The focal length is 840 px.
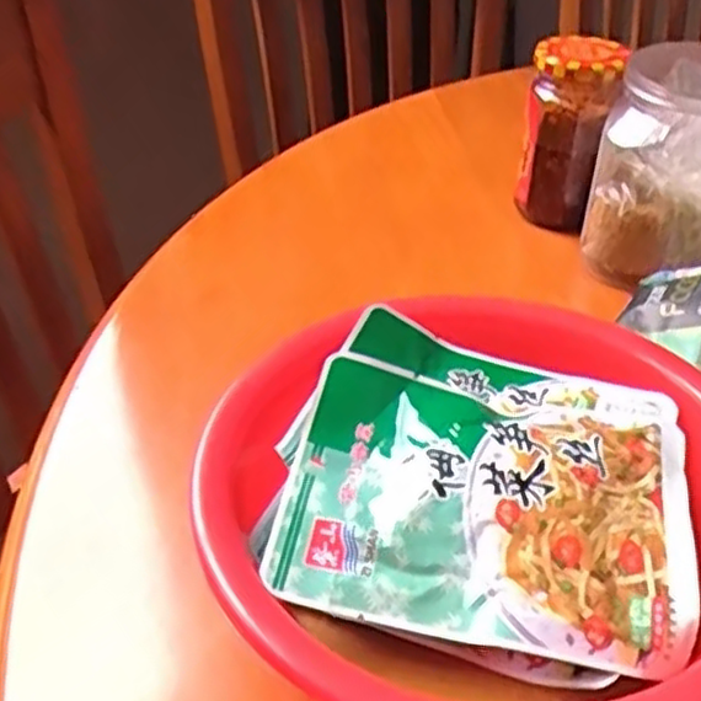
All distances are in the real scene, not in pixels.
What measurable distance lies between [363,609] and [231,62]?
848 millimetres

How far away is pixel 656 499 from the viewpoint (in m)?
0.326

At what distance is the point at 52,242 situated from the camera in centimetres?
96.6

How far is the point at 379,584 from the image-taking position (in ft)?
0.997

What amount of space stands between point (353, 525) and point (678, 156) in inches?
13.24

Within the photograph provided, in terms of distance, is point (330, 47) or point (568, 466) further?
point (330, 47)

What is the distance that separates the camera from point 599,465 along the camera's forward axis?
333mm

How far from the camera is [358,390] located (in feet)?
1.177

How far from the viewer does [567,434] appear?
1.131 ft

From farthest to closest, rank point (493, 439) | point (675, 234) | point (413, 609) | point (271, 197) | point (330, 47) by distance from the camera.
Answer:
point (330, 47), point (271, 197), point (675, 234), point (493, 439), point (413, 609)

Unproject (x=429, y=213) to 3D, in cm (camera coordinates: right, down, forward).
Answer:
(6.1, -10.6, 65.7)

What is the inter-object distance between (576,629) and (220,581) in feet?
0.404

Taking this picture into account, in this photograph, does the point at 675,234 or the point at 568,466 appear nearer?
the point at 568,466

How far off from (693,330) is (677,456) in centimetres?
11.9

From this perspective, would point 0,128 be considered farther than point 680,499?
Yes

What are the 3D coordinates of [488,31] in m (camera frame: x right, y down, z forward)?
(0.187, -0.431, 1.155)

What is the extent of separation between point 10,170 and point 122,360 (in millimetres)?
365

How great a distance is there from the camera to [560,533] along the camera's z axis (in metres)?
0.309

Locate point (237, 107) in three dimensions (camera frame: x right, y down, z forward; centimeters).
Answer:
(-13.8, -29.7, 104.0)

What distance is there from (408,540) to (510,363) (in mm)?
127

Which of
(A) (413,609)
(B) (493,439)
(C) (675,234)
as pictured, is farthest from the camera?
(C) (675,234)

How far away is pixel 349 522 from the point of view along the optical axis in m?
0.318

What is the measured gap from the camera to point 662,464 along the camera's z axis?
337 mm
